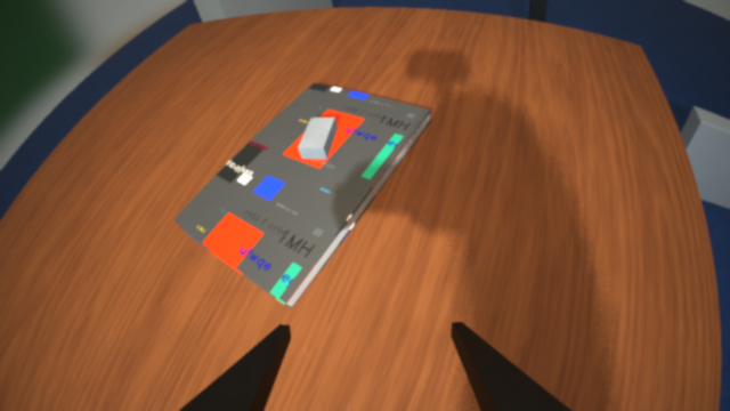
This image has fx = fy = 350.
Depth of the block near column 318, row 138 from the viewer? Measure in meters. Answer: 0.340 m.
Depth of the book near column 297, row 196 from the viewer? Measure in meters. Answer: 0.318 m.
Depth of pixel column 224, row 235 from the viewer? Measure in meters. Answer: 0.303 m.
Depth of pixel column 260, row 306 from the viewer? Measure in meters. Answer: 0.270 m.
